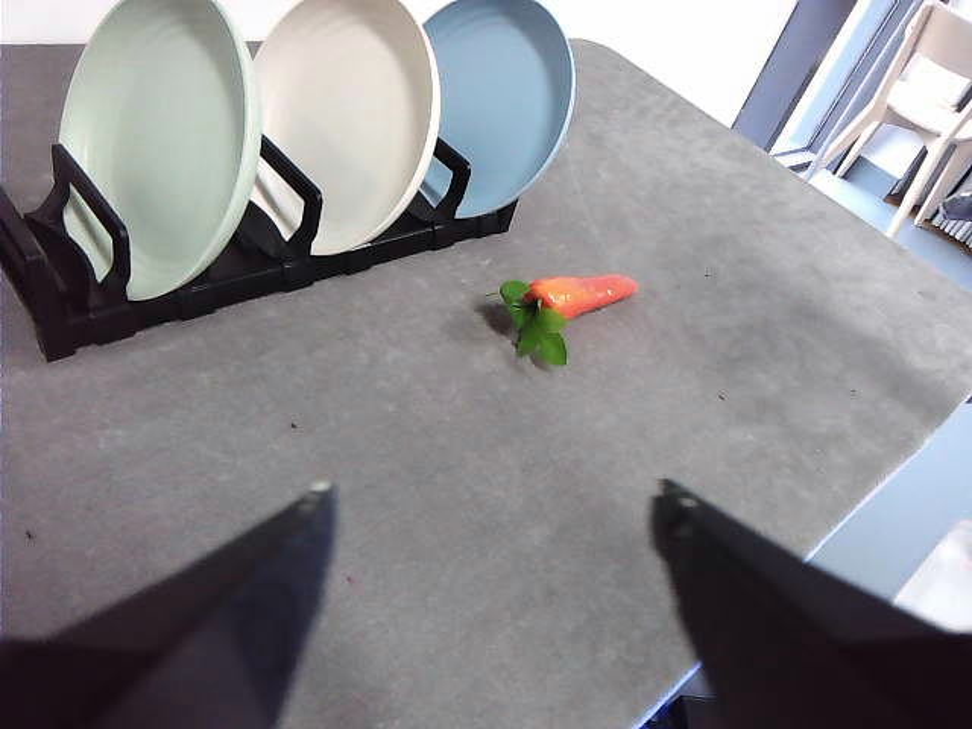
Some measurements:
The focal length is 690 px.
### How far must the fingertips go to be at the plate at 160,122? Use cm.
44.3 centimetres

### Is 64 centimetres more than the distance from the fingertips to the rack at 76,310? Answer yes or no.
yes

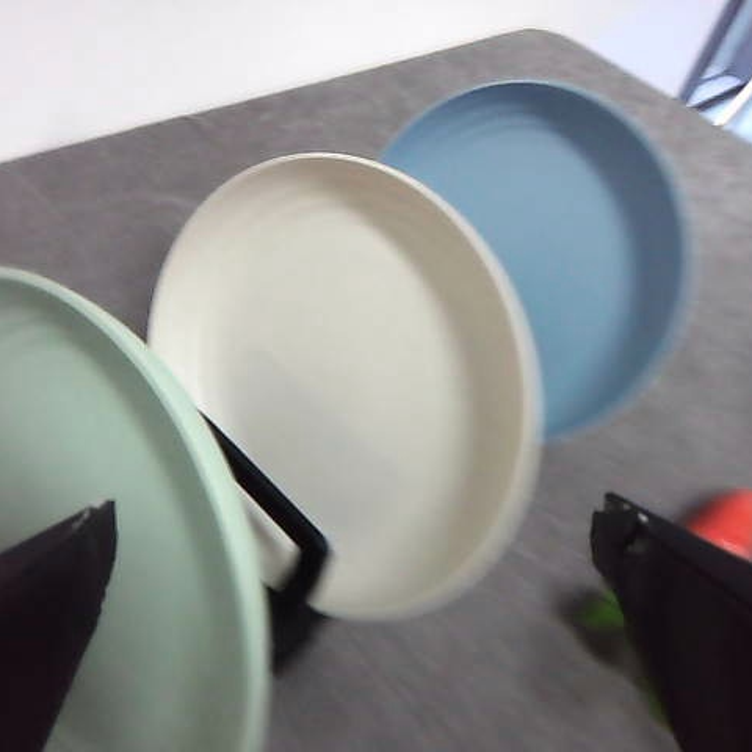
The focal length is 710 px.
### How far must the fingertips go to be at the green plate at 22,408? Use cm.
17.8 centimetres

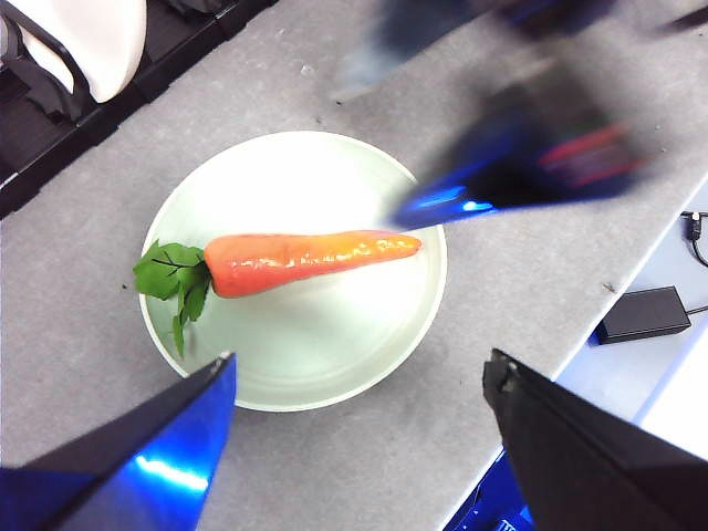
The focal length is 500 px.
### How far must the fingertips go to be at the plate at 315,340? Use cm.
19.9 centimetres

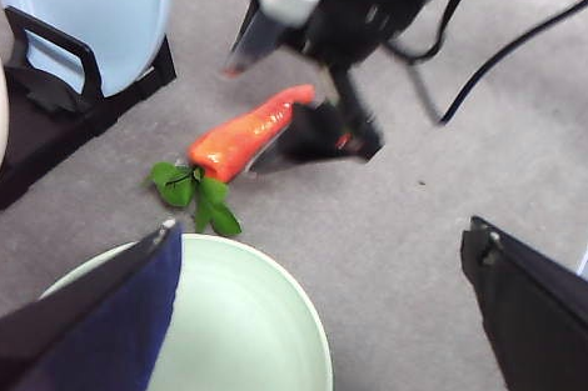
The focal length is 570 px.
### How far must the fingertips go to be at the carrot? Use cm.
31.6 centimetres

